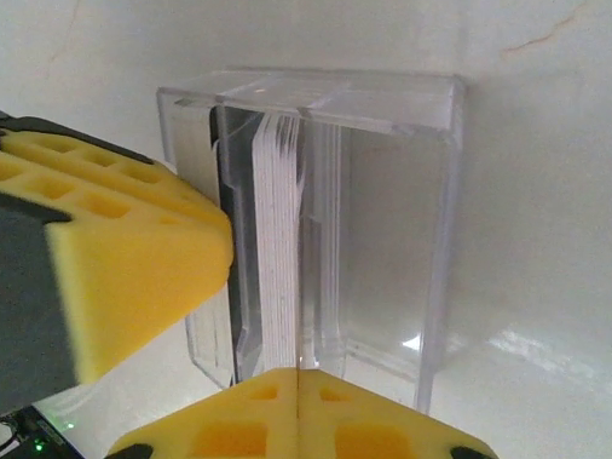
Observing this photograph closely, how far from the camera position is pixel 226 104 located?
11.9 centimetres

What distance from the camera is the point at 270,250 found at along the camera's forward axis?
11.3 cm

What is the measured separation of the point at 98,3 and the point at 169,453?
0.22 meters

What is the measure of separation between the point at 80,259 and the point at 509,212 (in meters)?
0.11

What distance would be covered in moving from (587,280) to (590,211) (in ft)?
0.07

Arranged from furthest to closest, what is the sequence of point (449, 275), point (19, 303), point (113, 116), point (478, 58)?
point (113, 116), point (449, 275), point (478, 58), point (19, 303)

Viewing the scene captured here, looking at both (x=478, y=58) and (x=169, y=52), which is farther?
(x=169, y=52)

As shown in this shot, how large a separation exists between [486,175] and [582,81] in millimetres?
33

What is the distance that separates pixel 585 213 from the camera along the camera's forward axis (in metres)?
0.13

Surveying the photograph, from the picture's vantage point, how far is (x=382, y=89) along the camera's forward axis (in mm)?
141

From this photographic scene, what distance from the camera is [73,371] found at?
0.312ft

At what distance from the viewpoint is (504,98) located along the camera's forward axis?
0.419 ft

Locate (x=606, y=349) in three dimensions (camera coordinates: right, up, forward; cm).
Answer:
(8.4, -3.3, 13.4)

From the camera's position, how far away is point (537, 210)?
0.13m

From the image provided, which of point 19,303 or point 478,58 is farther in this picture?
point 478,58

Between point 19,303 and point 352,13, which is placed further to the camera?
point 352,13

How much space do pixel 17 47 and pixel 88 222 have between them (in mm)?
248

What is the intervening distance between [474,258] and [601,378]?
0.157 ft

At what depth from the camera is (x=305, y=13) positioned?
6.07 inches

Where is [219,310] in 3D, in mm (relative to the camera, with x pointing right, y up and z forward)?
(-26, -24, 142)

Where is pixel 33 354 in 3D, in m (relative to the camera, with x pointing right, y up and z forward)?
(-0.054, -0.025, 0.093)

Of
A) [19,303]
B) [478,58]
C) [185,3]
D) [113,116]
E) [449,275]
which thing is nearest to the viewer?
[19,303]

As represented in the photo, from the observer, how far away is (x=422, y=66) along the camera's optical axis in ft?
0.45
